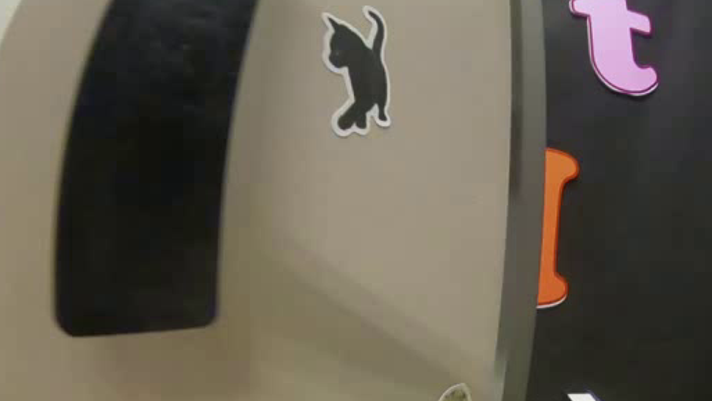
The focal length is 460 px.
Depth to the spot at column 589, row 122, please. Use metres. Answer: ~0.724 meters
Give me the depth of the spot at column 519, row 139. Use metres. Answer: ~0.260 meters
How far does the camera sit from the spot at column 682, row 40 in metres? Answer: ~0.728 meters
The spot at column 578, row 78 is how far from the camera in metres? Answer: ~0.745 meters
For this image, determine the depth of the spot at column 643, row 88. Use metres. Answer: ~0.721 meters
Say how far the spot at column 643, row 88 is from the spot at column 616, row 72. Use metres. Answer: ~0.063 meters
I'd like to know the distance between the spot at column 682, row 40 and the spot at column 589, row 122. Use metres. Answer: ~0.376 meters
How far does the spot at column 616, row 72 lie from the point of view of this shot in metres? Answer: ~0.737 meters
